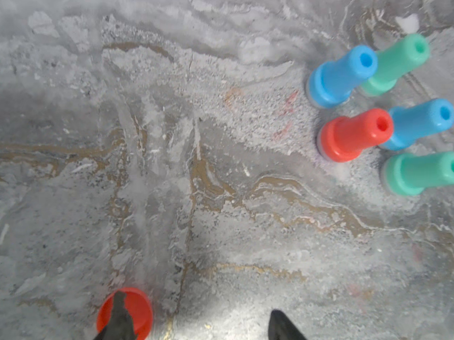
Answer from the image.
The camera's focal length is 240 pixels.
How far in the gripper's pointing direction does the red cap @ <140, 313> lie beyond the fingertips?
About 0.7 in.
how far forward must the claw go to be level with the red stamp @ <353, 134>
About 2.7 in.
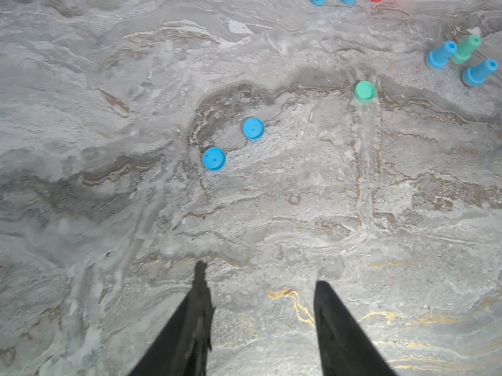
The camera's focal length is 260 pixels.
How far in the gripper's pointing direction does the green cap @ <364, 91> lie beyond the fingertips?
About 10.7 in.
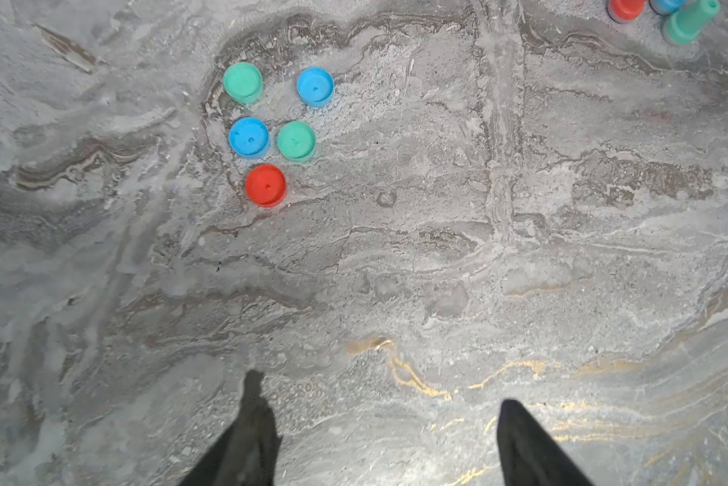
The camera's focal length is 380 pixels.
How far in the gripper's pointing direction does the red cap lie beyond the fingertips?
About 6.6 in.
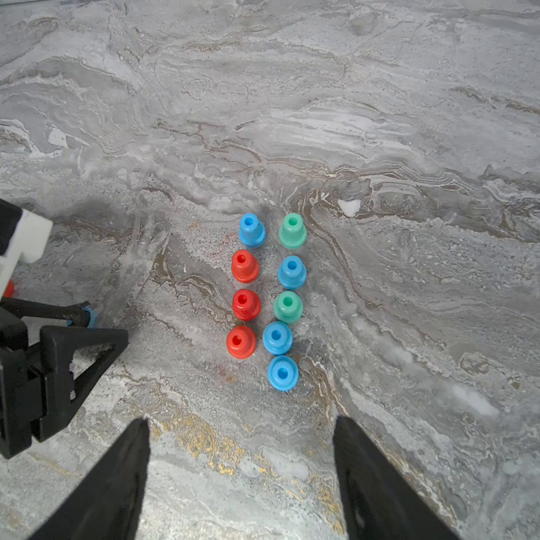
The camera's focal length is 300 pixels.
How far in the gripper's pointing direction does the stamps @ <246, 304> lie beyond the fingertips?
About 5.8 in.
